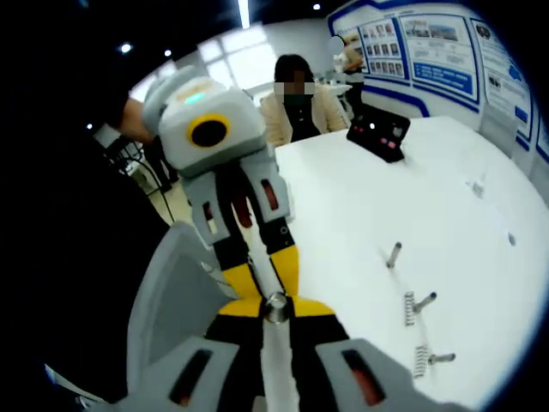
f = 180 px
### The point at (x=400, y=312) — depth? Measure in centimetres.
around 19 centimetres

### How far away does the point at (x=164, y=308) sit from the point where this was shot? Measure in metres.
around 0.19 metres

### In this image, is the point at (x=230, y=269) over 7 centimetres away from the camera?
yes

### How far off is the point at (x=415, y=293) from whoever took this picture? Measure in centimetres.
around 19 centimetres

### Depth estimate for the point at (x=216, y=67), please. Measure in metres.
around 2.99 metres

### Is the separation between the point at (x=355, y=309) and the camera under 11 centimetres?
no

